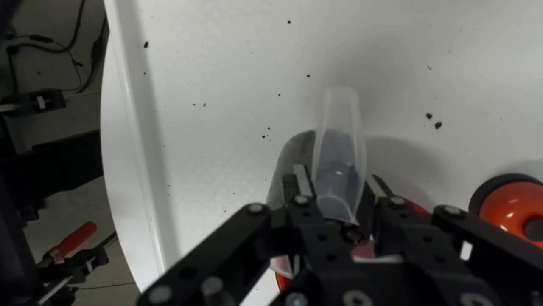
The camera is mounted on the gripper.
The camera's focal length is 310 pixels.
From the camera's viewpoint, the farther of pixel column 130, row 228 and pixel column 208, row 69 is pixel column 130, row 228.
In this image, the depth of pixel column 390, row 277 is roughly 9.0 cm.
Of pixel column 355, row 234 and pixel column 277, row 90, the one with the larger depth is pixel column 277, row 90.
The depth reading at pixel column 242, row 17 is 30.1 cm.
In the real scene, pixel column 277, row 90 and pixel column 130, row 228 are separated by 25.9 cm, point to point.
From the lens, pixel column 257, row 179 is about 34.2 cm away.
